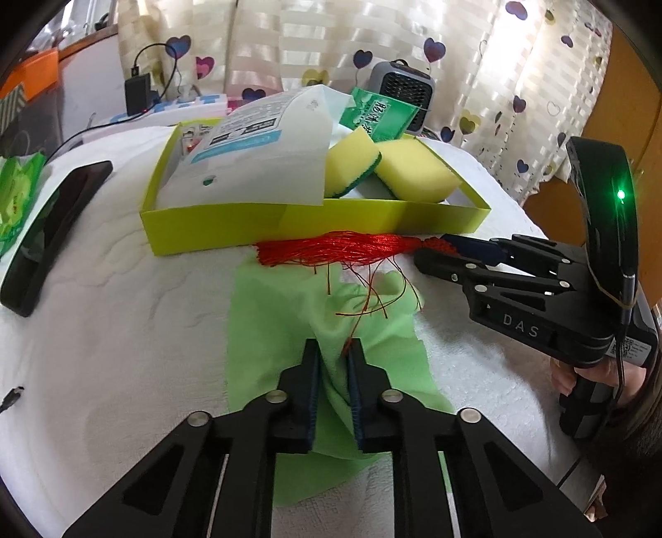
**Along the viewing direction, how far away is point (466, 165)?**
36.4 cm.

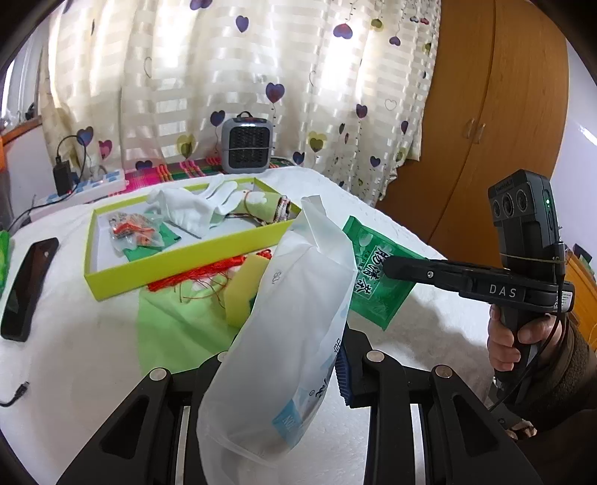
**Along the viewing direction, how far away is point (434, 377)?**
6.1 cm.

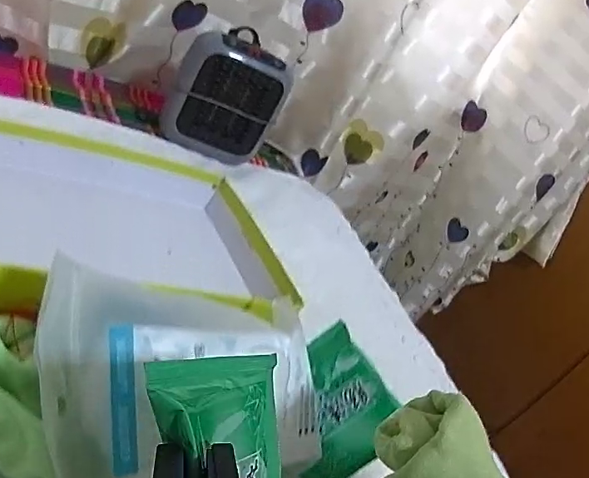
**Along the viewing direction, how far away is point (94, 338)?**
18.5 cm.

